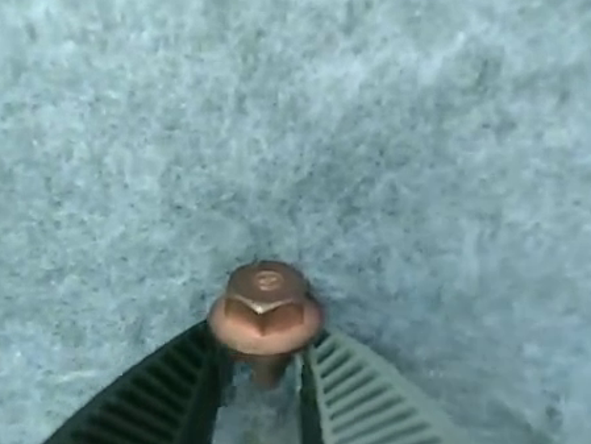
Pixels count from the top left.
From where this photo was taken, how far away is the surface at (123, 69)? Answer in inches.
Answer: 3.6 in.
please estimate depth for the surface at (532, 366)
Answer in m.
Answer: 0.115 m.
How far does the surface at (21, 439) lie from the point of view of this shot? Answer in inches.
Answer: 4.9 in.
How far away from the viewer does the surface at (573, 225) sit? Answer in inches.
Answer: 4.1 in.
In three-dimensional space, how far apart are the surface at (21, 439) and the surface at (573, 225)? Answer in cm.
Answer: 11.8 cm.
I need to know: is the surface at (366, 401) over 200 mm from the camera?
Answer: No.
